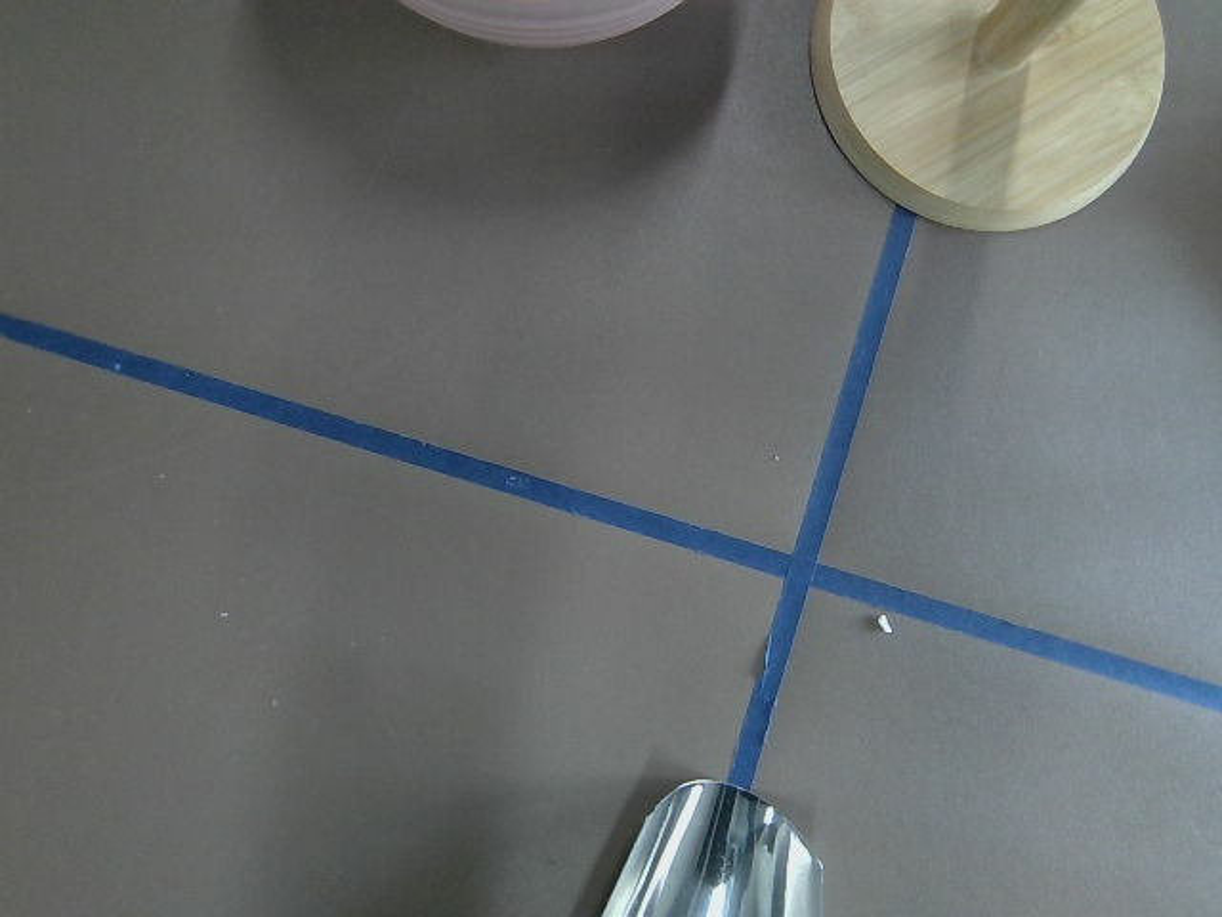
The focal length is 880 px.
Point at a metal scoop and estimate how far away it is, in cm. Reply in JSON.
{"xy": [715, 851], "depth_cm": 33.5}
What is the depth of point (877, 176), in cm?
36.7
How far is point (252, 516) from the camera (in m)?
0.35
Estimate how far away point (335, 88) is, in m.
0.36
